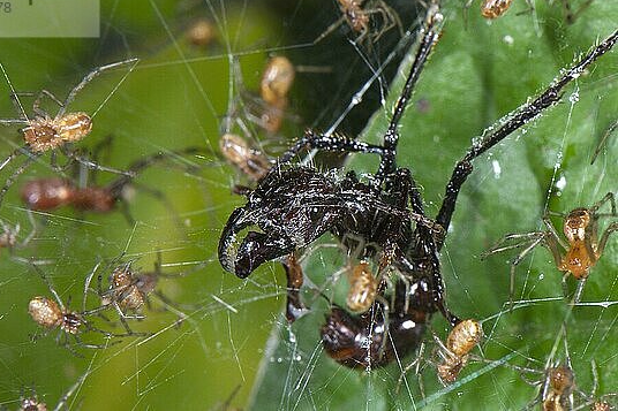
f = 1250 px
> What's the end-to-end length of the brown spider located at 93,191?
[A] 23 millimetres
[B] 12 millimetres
[B]
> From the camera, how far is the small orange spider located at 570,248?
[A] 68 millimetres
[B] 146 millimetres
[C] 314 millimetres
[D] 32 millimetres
[A]
